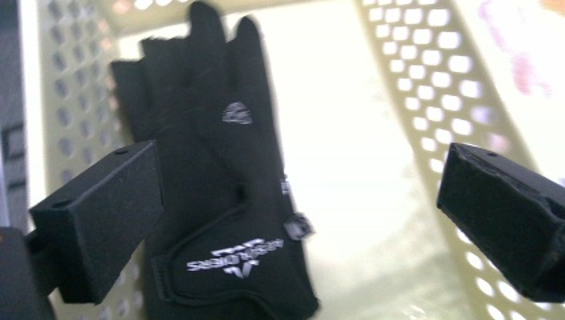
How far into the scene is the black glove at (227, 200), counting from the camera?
The depth of the black glove at (227, 200) is 16.1 cm.
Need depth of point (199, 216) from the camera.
The range from the camera to point (199, 216) is 15.6 cm.
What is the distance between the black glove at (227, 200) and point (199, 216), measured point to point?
The straight-line distance between the black glove at (227, 200) and point (199, 216) is 1.7 cm.
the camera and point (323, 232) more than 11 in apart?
nope
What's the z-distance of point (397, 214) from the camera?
The range from the camera to point (397, 214) is 19.4 cm.
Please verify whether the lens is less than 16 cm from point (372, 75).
nope
